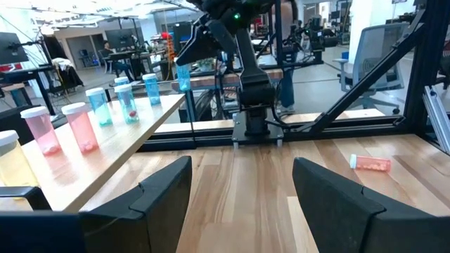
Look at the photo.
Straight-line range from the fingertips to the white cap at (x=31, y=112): 30.7 cm.
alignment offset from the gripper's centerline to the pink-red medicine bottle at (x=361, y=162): Right: 24.6 cm; down: 15.3 cm.
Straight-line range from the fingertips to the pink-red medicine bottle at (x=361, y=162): 40.8 cm.
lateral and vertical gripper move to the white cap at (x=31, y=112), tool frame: Left: 25.3 cm; down: 2.2 cm.
